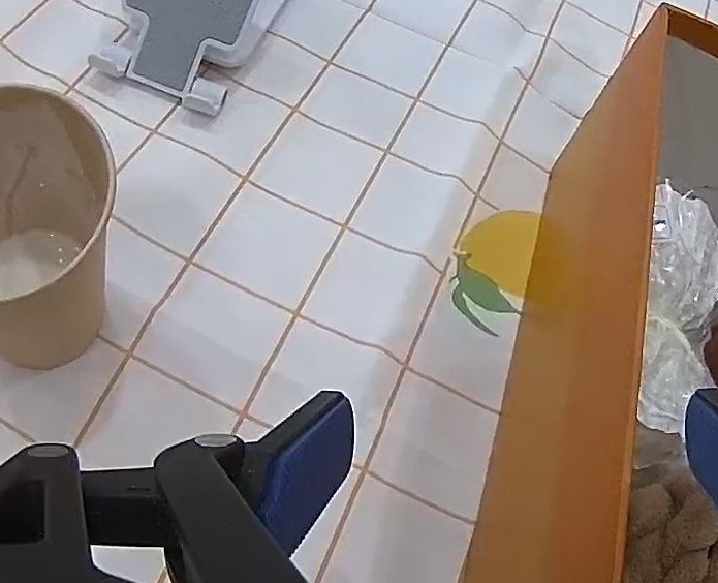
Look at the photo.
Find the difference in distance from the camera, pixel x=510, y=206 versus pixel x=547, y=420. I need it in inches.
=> by 4.4 inches
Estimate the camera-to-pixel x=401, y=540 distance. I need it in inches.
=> Maybe 10.5 inches.
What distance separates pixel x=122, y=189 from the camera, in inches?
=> Close to 12.2 inches.
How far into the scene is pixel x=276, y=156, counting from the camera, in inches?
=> Pixel x=276, y=156 sits about 13.3 inches away.
